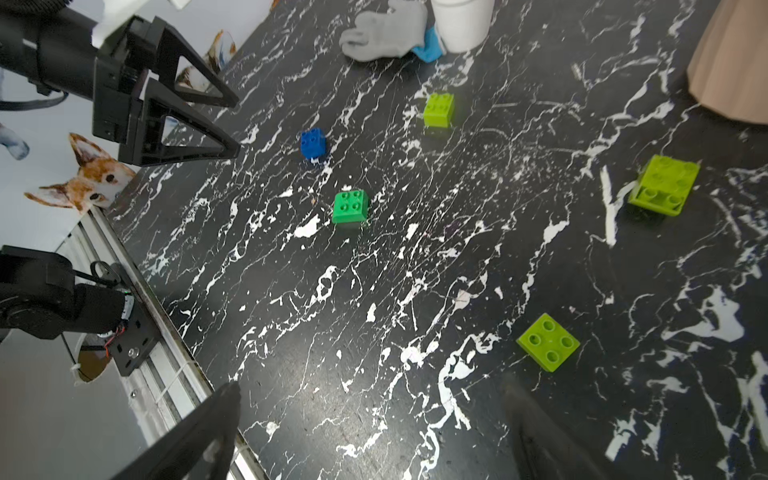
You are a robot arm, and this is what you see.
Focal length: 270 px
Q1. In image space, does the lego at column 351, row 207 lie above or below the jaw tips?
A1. The lego at column 351, row 207 appears above the jaw tips in the camera image.

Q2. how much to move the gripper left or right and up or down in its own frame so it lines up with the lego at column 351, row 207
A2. The gripper should go 3.1 centimetres to the left and 2.7 centimetres down.

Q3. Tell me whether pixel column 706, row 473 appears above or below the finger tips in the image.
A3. Pixel column 706, row 473 appears below the finger tips in the image.

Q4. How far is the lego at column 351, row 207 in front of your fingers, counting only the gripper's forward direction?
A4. Estimated 26.2 centimetres.

